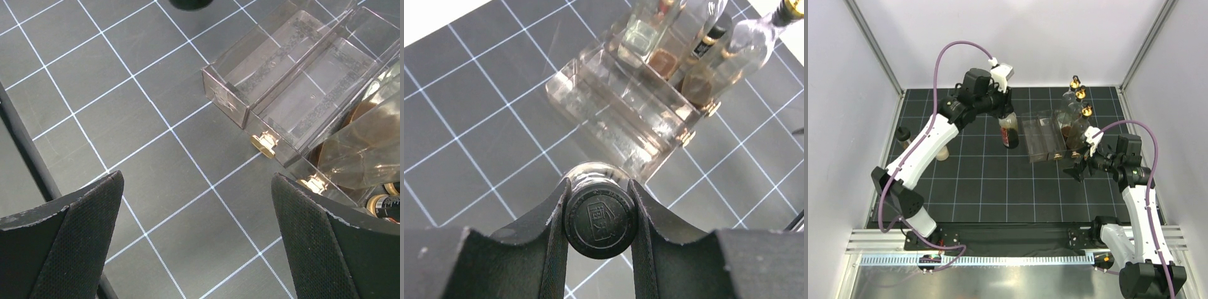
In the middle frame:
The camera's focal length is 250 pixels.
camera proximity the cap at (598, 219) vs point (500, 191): The cap at (598, 219).
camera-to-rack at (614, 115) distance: 474 millimetres.
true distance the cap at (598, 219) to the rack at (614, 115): 379 millimetres.
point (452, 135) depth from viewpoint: 431 millimetres.
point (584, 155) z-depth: 455 millimetres.
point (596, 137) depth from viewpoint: 462 millimetres.
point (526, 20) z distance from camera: 485 millimetres.
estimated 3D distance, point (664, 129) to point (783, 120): 264 millimetres.
